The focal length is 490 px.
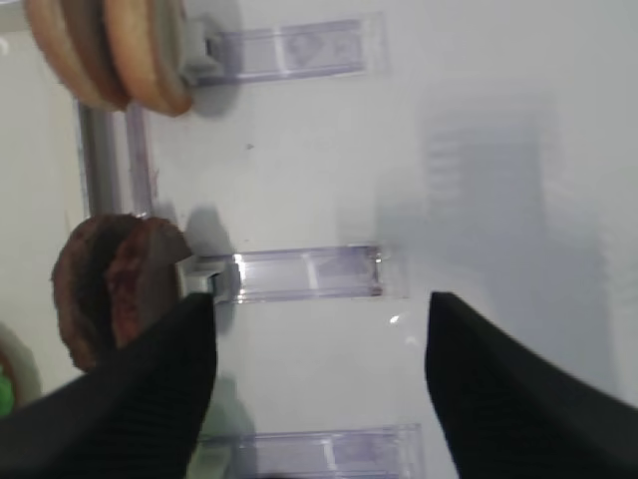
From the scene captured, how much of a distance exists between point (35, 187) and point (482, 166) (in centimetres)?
29.9

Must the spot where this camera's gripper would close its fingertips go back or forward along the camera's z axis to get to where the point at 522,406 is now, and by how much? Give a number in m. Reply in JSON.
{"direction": "back", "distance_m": 0.051}

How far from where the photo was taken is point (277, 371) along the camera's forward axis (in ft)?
1.08

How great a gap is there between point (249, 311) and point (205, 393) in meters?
0.22

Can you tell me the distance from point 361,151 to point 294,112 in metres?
0.05

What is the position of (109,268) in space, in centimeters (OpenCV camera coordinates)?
(-10.5, 2.2, 24.1)

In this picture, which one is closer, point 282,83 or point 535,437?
point 535,437

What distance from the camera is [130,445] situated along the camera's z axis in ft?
0.23

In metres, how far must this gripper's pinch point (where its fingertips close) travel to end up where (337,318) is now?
0.21

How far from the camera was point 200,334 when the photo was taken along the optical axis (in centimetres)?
10.8

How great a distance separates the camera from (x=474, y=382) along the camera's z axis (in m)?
0.09

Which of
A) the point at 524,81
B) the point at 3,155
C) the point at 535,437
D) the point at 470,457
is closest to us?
the point at 535,437

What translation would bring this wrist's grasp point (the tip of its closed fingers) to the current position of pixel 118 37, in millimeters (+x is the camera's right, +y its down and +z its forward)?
(-97, -114, 112)

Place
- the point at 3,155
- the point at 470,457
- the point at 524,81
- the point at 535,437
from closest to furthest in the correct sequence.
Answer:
the point at 535,437 → the point at 470,457 → the point at 524,81 → the point at 3,155

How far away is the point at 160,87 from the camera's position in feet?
0.82

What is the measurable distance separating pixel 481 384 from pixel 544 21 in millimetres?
292

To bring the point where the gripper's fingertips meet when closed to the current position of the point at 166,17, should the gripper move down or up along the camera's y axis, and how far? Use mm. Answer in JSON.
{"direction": "up", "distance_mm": 133}

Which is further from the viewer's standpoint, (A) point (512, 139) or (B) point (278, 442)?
(B) point (278, 442)

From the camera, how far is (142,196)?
33.0cm

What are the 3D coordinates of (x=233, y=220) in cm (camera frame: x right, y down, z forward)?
(-5.9, -0.3, 32.7)

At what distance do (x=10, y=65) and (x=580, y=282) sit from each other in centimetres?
40.1

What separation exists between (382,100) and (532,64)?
9.6 cm

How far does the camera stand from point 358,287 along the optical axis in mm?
324

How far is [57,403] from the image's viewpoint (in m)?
0.07

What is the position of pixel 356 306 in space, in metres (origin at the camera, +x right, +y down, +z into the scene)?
(0.023, 0.055, 0.325)

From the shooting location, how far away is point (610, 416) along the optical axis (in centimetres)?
6.7
